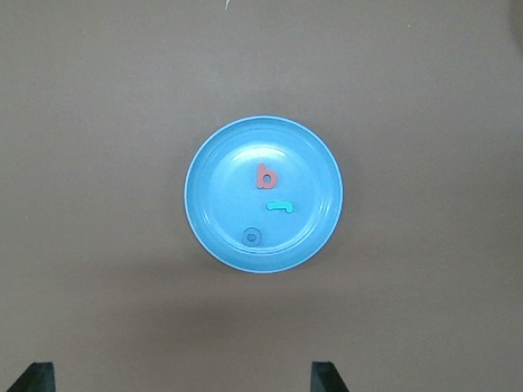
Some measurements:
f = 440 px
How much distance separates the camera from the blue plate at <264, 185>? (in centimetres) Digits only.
56.0

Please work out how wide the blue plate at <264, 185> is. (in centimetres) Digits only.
19.6

